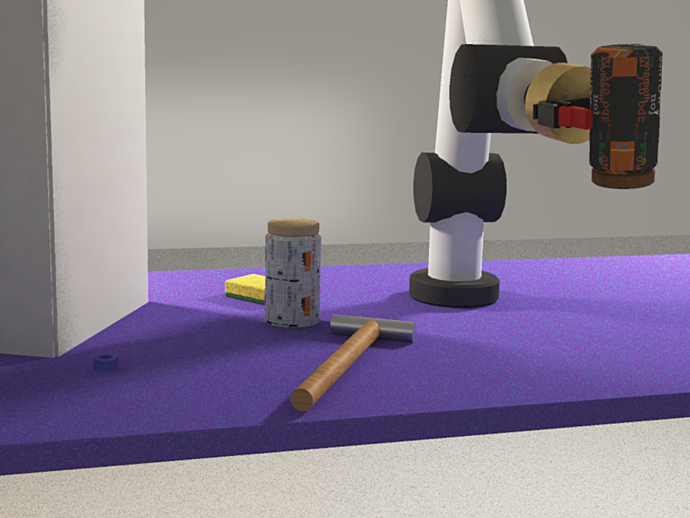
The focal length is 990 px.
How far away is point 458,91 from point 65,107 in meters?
0.470

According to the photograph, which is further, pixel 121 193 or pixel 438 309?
pixel 438 309

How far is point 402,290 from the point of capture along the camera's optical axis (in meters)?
1.581

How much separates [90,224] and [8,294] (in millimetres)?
140

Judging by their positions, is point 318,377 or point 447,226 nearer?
point 318,377

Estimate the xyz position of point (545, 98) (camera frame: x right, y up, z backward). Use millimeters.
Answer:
(212, 169, -1043)

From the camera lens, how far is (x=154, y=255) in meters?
5.803

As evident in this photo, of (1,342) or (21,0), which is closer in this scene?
(21,0)

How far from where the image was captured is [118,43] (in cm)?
130.4

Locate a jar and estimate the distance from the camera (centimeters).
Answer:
[625,115], 95.2 centimeters

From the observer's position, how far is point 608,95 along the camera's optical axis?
954mm

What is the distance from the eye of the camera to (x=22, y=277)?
3.838 ft

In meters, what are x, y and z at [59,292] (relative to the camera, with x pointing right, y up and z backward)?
(-0.341, -0.040, -1.179)

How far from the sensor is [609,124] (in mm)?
962

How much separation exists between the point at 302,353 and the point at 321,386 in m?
0.183

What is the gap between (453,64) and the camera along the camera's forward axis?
47.87 inches

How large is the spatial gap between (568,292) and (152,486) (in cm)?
150.1

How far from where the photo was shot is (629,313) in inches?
57.87
